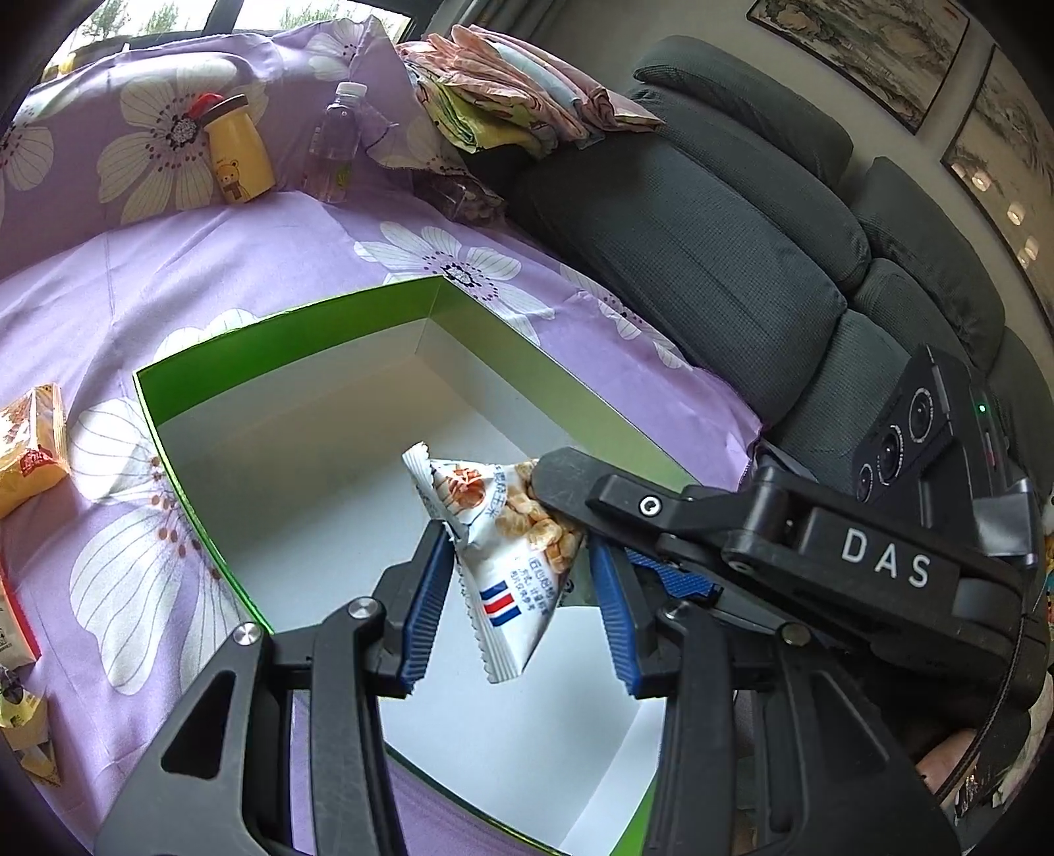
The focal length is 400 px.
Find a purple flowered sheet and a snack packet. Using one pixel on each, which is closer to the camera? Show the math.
Purple flowered sheet: at (462, 218), depth ≈ 54.2 cm
Snack packet: at (508, 560), depth ≈ 11.1 cm
Compare the depths: 11.1 < 54.2
Closer to the camera: snack packet
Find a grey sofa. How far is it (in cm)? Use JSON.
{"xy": [725, 251], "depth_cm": 59.3}
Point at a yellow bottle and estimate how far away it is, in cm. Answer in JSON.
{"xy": [238, 159], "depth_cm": 29.1}
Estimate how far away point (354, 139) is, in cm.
38.7
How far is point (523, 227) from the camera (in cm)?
68.2
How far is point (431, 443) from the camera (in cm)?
24.7
